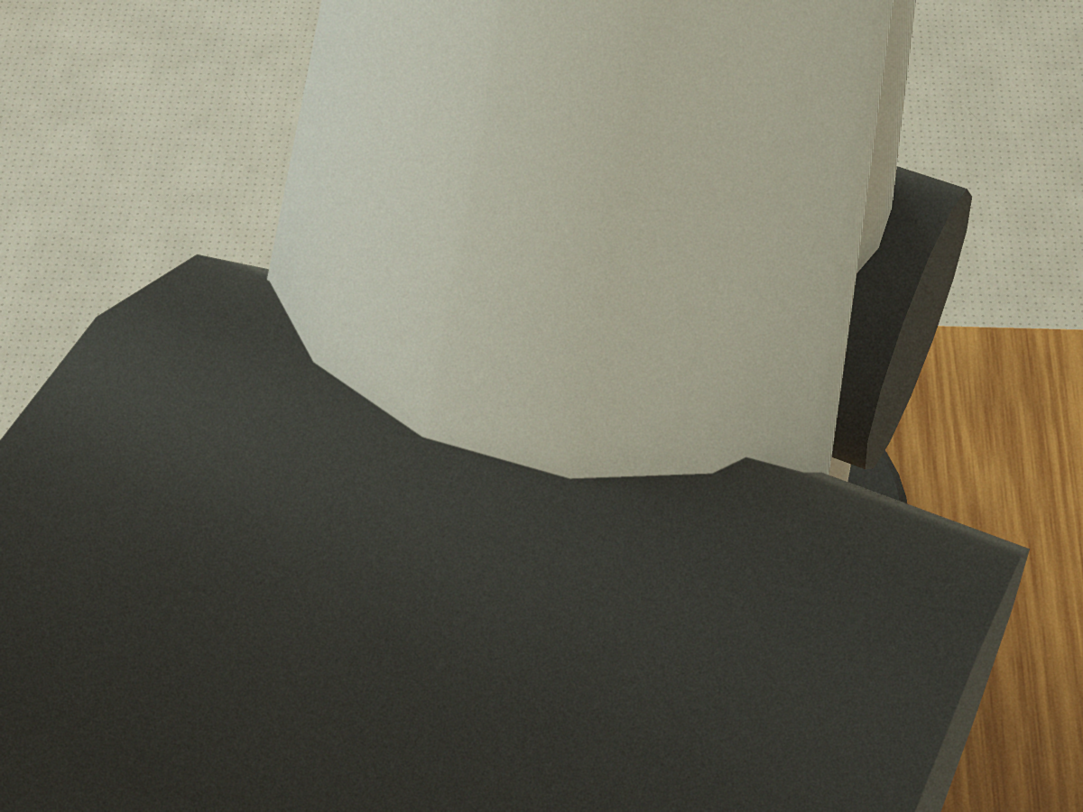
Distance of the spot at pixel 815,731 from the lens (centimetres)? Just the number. 22.1
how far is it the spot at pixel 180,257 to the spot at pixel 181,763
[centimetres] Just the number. 186.6
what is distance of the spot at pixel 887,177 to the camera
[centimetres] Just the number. 65.3
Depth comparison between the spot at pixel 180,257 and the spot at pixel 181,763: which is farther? spot at pixel 180,257
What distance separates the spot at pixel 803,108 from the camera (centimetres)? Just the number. 26.6
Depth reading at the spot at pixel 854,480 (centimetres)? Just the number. 86.8
